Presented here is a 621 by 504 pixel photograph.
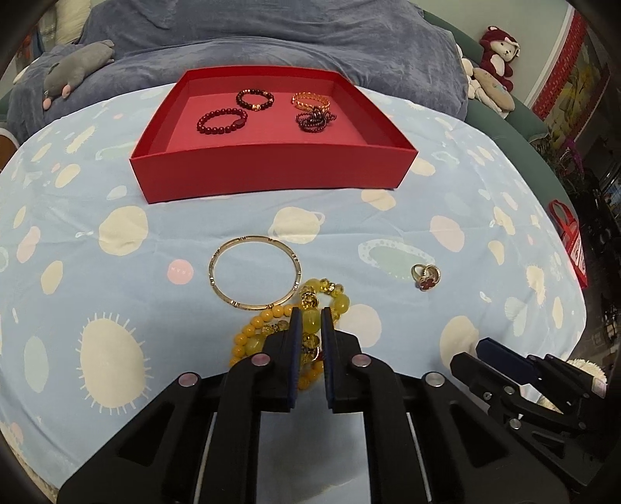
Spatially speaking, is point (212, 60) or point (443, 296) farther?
point (212, 60)

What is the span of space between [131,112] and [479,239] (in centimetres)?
51.5

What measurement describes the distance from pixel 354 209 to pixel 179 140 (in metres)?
0.20

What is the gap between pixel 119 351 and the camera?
0.11 meters

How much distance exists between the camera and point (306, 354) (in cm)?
12.5

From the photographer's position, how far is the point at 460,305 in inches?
6.75

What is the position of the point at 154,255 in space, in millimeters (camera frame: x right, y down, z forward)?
(-113, 2, 146)

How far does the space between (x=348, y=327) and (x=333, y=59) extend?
96.3 centimetres

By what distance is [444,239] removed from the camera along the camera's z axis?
0.21 meters

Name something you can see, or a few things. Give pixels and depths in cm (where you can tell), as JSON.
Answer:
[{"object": "yellow bead bracelets", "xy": [255, 344]}, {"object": "spotted cloth", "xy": [117, 240], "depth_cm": 14.4}, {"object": "red box", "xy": [272, 171], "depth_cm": 17.6}]

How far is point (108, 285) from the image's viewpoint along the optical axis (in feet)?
0.41

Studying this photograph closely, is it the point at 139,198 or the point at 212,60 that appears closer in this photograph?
the point at 139,198

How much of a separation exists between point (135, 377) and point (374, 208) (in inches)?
8.98

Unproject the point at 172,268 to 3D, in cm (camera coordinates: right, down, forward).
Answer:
(-9.5, 1.1, 14.5)

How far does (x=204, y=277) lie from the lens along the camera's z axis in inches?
5.80

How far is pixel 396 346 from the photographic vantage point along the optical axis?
14.6 cm

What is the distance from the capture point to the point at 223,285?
0.15m

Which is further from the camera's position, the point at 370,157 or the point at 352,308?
the point at 370,157
